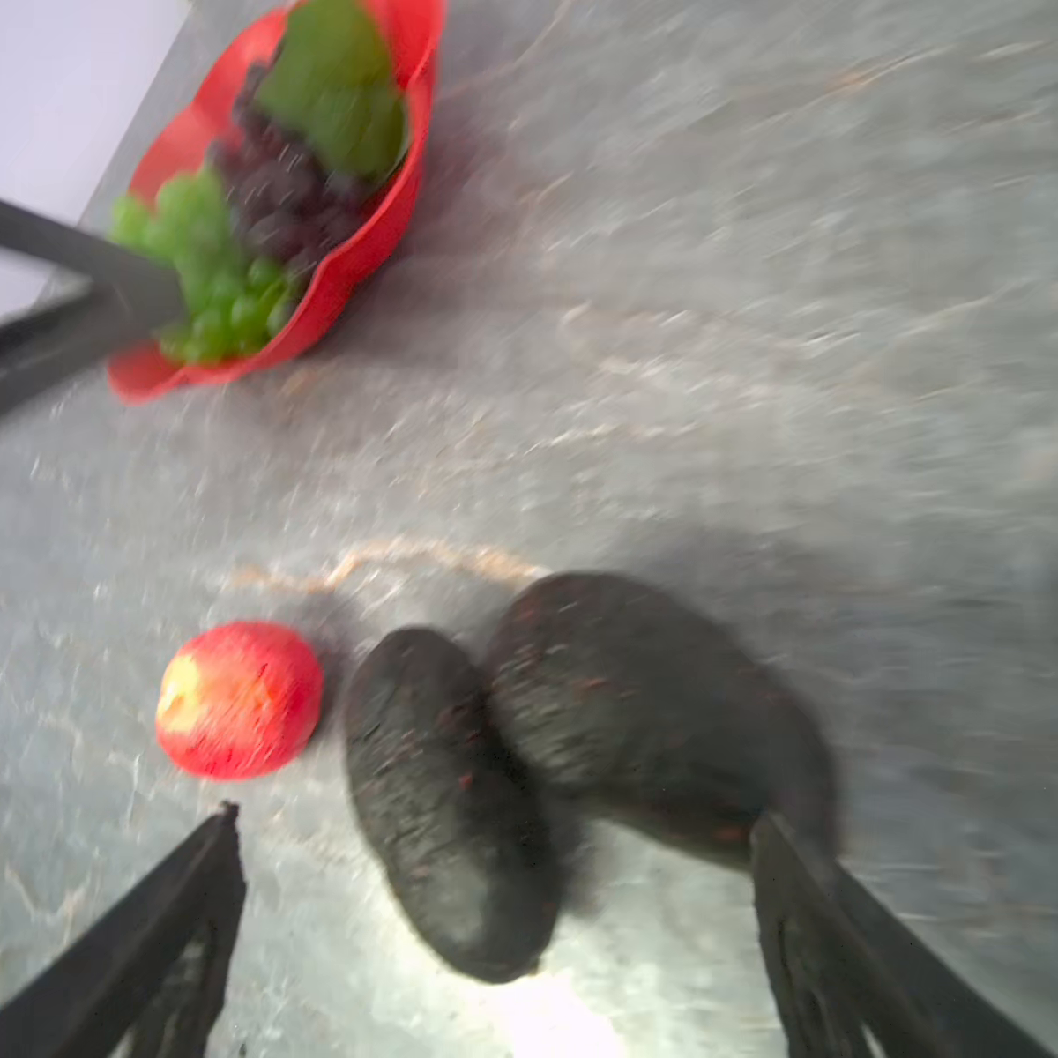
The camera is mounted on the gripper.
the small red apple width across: 5.6 centimetres.
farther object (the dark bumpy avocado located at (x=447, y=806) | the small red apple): The small red apple.
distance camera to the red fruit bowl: 30.2 centimetres.
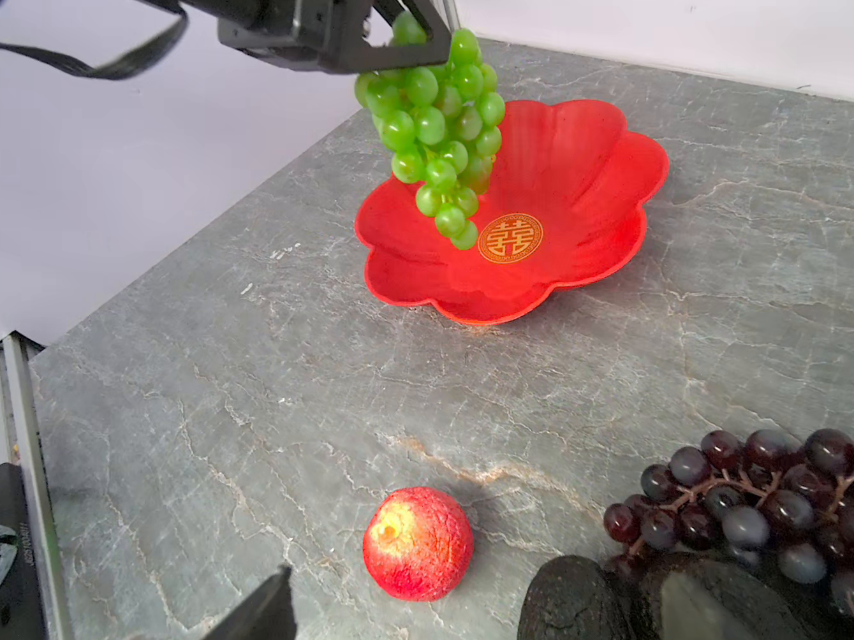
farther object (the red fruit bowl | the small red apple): The red fruit bowl.
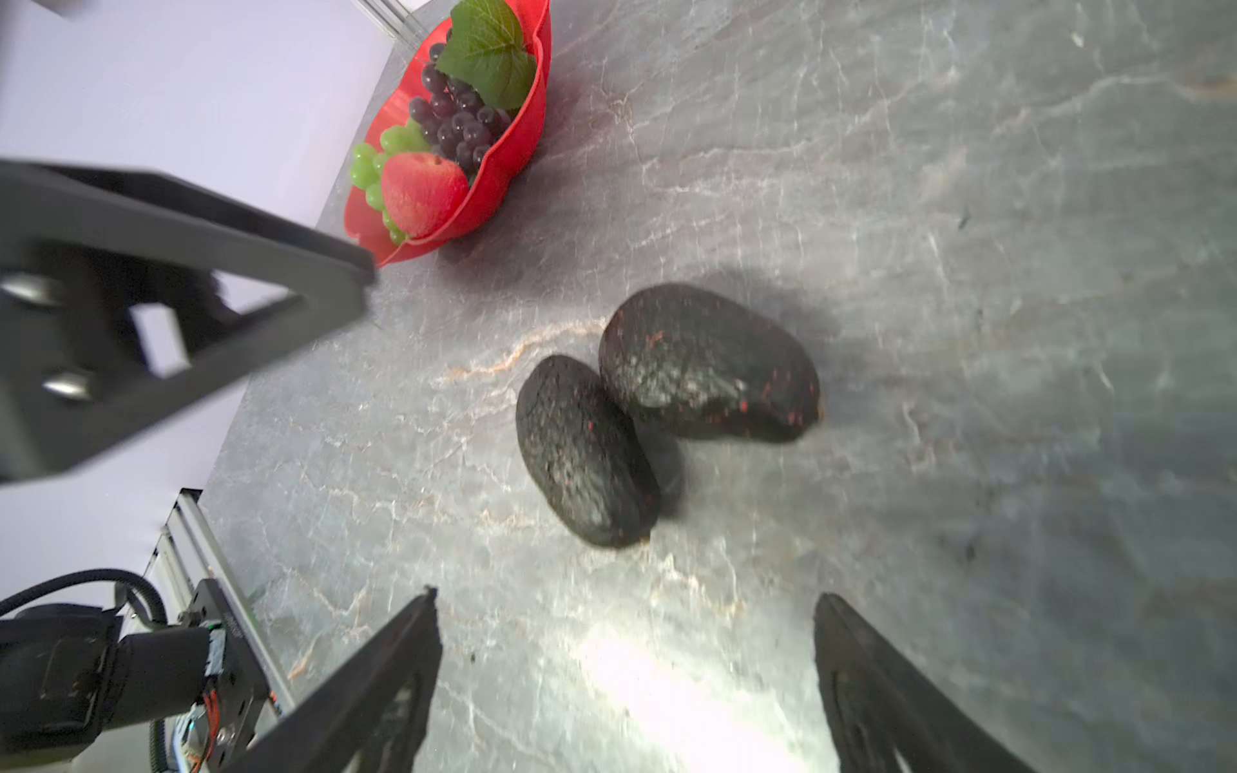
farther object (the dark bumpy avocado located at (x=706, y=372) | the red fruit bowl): The red fruit bowl.
